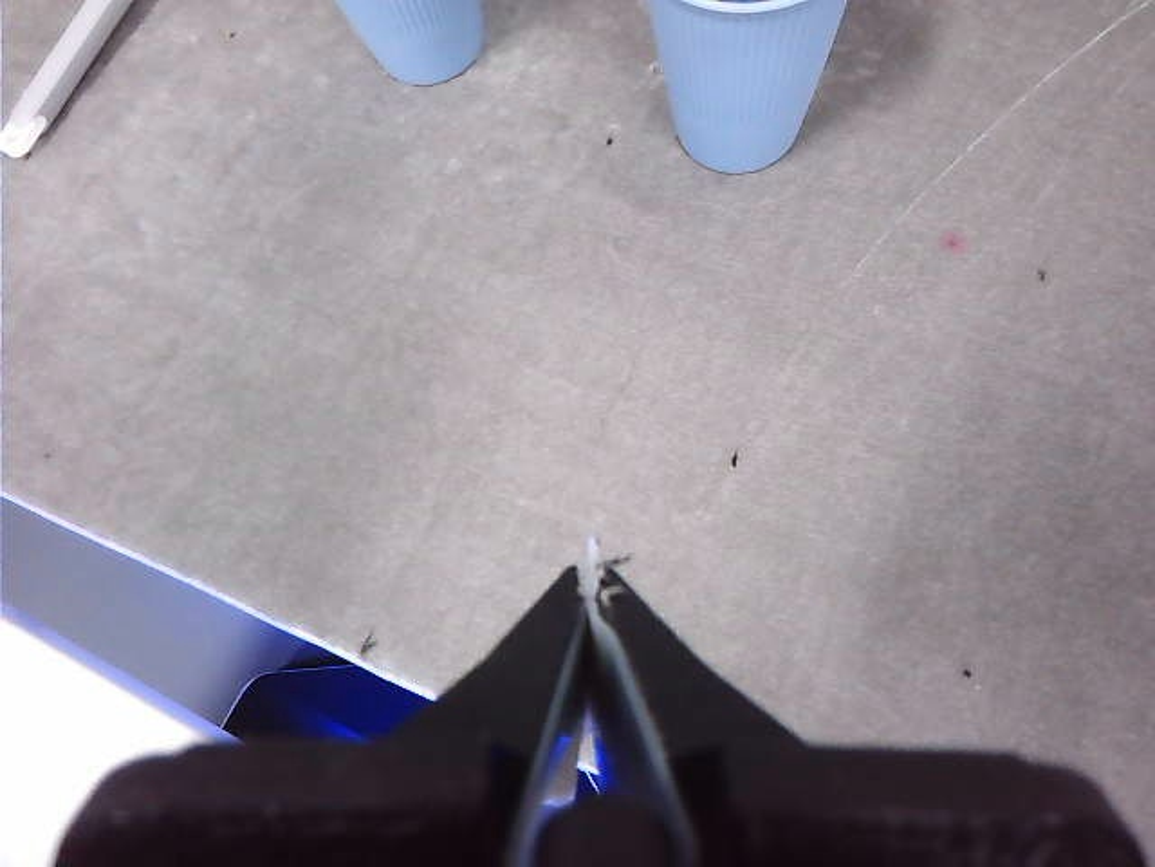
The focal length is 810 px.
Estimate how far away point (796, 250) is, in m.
0.355
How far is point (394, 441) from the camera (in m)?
0.350
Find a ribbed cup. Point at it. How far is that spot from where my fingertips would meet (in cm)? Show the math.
Where the fingertips would meet: at (591, 587), depth ~ 13.4 cm
Ribbed cup: at (426, 40), depth ~ 37.5 cm
Ahead = object depth - fingertip depth = 37.5 - 13.4 = 24.1 cm
Right of the fingertips ~ -7.6 cm
Down from the fingertips ~ -20.5 cm
Total distance = sqrt(ahead**2 + right**2 + down**2) = sqrt(24.1**2 + (-7.6)**2 + (-20.5)**2) = 32.5 cm
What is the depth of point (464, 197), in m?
0.384
